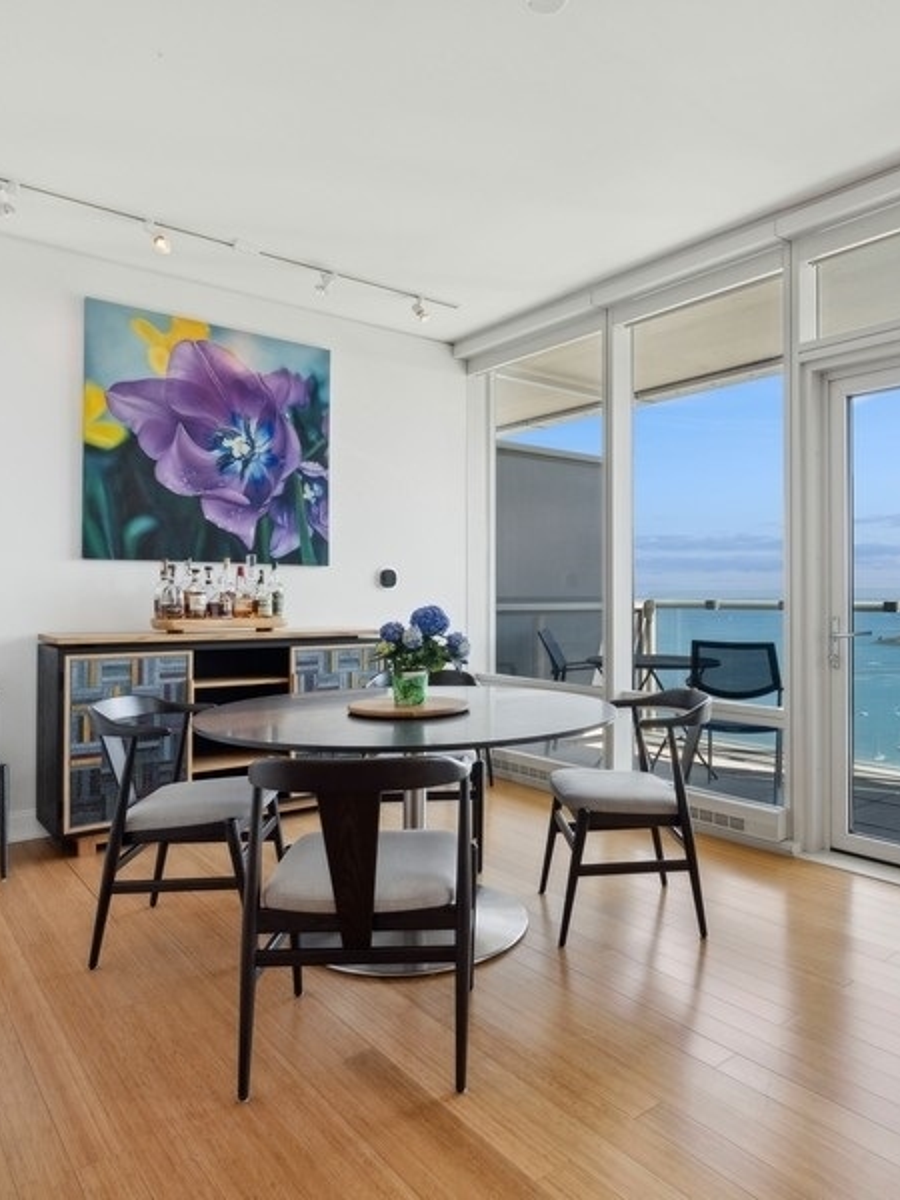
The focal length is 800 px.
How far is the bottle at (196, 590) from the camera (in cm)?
385.8
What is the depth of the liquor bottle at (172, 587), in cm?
386.0
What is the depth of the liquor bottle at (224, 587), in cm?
398.0
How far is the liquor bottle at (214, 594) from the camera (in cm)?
401.5
